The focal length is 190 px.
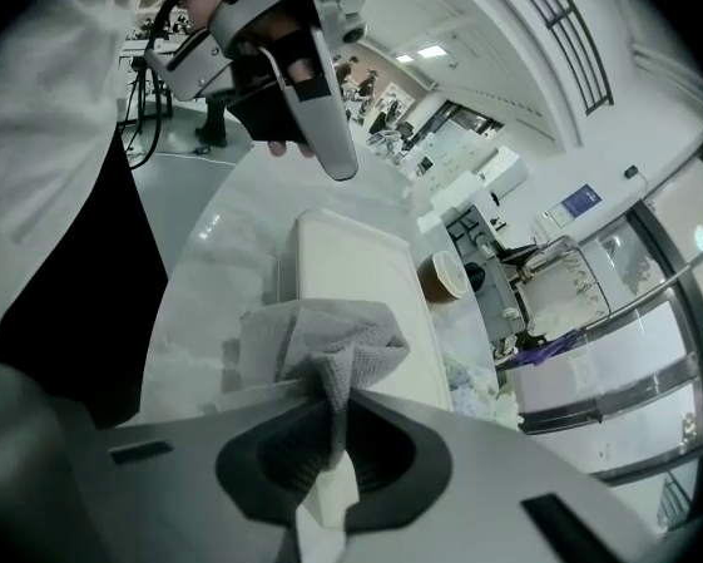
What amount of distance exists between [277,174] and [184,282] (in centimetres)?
24.2

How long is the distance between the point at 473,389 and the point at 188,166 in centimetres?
188.2

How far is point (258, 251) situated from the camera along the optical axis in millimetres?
206

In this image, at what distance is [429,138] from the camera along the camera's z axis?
3852 mm

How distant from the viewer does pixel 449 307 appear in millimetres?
399

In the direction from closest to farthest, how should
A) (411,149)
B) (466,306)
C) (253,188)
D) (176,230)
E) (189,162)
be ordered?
(253,188) < (466,306) < (176,230) < (189,162) < (411,149)

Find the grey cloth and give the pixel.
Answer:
[310,340]

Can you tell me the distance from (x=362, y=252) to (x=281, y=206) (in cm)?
15.7

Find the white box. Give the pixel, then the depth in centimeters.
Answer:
[355,271], 17.5 centimeters

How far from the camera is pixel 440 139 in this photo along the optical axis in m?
3.729

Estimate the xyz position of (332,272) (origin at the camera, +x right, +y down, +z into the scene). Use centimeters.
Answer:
(-1.6, -0.8, 16.0)

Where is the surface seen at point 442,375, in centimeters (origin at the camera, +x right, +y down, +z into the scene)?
(9.4, 9.4, 16.9)

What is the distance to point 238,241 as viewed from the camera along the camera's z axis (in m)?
0.197

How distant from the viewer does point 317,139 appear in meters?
0.112

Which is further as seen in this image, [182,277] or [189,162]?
[189,162]

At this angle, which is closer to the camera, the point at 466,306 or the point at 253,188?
the point at 253,188

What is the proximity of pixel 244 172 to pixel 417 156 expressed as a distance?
502.2cm

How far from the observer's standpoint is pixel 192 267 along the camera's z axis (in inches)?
6.04

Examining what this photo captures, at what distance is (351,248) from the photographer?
0.185 meters
